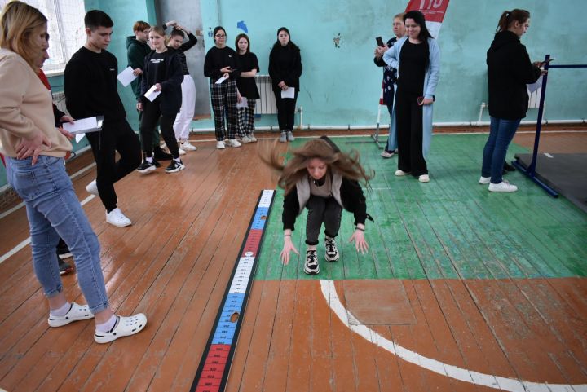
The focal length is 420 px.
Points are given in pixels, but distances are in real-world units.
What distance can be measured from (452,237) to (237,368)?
6.89 feet

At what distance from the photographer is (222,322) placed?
8.06 ft

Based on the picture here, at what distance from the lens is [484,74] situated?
22.7ft

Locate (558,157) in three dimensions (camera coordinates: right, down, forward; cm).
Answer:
(327, -47, 516)

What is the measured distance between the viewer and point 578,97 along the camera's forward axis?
7.09m

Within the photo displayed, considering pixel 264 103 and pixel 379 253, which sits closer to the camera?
pixel 379 253

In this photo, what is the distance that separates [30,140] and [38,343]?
1.19m

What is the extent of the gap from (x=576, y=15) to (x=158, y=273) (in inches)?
292

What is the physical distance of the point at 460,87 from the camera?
7031 millimetres

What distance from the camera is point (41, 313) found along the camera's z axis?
260 cm

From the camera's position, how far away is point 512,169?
4.97 meters

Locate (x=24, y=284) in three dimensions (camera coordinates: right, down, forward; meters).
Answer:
(-1.87, 0.61, 2.91)

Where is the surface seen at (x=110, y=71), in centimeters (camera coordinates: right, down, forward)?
(-146, -99, 333)

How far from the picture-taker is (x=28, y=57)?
1.92 m

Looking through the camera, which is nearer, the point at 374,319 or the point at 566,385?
the point at 566,385

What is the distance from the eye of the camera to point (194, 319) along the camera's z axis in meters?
2.50

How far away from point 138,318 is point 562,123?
7.59 meters

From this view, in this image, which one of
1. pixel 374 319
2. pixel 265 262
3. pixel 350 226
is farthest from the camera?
pixel 350 226

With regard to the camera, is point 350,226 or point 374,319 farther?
point 350,226

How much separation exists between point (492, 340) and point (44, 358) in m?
2.41

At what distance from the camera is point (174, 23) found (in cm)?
580

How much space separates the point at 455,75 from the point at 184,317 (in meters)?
6.21

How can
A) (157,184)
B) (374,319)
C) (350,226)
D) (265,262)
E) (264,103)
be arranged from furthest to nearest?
(264,103), (157,184), (350,226), (265,262), (374,319)
